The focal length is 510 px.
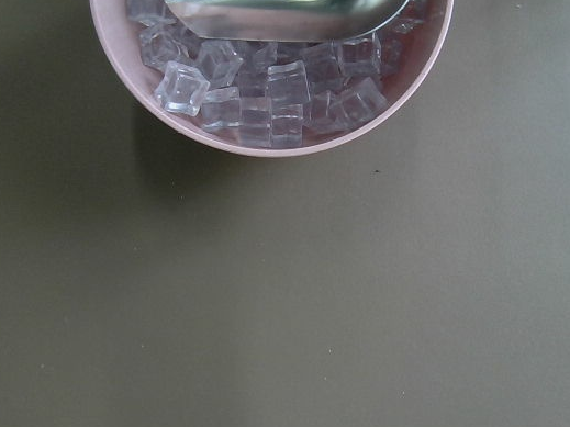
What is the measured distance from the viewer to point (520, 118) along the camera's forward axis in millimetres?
369

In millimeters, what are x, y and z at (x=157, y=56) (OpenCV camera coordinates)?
(-78, -96, 315)

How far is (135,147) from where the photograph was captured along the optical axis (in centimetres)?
36.9

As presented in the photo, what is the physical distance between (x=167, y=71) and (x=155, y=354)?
19.2 centimetres

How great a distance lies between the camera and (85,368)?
35.8 centimetres

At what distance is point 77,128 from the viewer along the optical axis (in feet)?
1.212

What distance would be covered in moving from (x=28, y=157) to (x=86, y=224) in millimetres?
64

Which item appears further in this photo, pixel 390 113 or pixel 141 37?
pixel 141 37

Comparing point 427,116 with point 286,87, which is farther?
point 427,116

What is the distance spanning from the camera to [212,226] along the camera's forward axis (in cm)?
36.5

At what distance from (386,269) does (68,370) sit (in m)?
0.234

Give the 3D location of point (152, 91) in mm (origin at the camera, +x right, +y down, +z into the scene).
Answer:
(-77, -71, 300)

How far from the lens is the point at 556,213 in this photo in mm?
363

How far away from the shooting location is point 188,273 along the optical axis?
0.362 m

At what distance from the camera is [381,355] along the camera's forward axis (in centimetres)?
35.7

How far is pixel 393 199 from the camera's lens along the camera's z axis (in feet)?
1.198

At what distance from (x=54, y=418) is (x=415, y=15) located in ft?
1.179

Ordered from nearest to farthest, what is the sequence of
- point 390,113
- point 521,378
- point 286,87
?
point 390,113 < point 286,87 < point 521,378

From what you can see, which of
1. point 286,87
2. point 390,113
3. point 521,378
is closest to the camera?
point 390,113

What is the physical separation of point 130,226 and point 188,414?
138 millimetres

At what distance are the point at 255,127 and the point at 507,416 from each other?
26.7 cm

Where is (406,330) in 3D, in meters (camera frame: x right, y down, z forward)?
(0.087, 0.084, 0.358)
